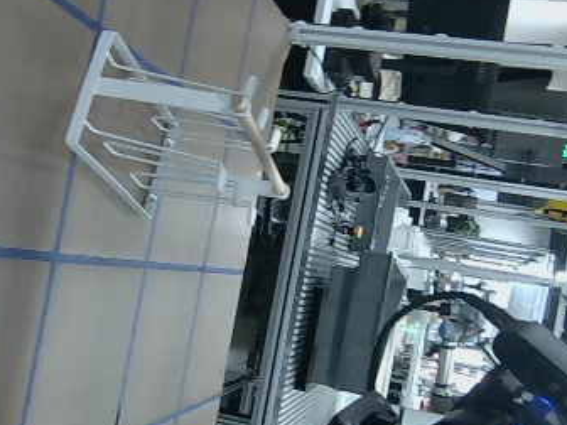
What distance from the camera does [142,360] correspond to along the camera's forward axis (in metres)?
1.052

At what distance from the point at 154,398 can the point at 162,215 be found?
0.276 metres

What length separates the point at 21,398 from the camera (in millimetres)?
765

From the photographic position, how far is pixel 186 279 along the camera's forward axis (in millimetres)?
1174

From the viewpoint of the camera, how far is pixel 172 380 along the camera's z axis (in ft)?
3.885

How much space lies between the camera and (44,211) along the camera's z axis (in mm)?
756

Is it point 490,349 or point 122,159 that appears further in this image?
point 122,159

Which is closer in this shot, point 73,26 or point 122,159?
point 73,26

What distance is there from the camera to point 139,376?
105.4 cm

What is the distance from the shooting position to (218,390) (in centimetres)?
142.3

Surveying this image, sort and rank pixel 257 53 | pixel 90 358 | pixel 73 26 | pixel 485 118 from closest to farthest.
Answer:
pixel 73 26 → pixel 90 358 → pixel 257 53 → pixel 485 118

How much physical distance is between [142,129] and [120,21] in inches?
5.54

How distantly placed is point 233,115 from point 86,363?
34.7 centimetres

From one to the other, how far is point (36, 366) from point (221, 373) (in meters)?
0.677

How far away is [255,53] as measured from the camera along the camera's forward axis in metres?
1.316

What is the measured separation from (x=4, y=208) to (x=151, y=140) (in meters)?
0.307

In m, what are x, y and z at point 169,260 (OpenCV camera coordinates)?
(-0.160, 0.068, 1.093)

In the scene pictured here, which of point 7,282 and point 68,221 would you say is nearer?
point 7,282

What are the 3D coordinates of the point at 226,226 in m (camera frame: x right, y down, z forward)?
(-0.096, 0.025, 1.326)

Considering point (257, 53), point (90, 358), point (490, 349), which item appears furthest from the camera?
point (257, 53)

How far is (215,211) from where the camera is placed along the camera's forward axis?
1255 mm

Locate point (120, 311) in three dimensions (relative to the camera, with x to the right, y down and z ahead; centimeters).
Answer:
(-20.3, 12.3, 96.2)

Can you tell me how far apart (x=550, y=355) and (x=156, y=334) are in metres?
0.739
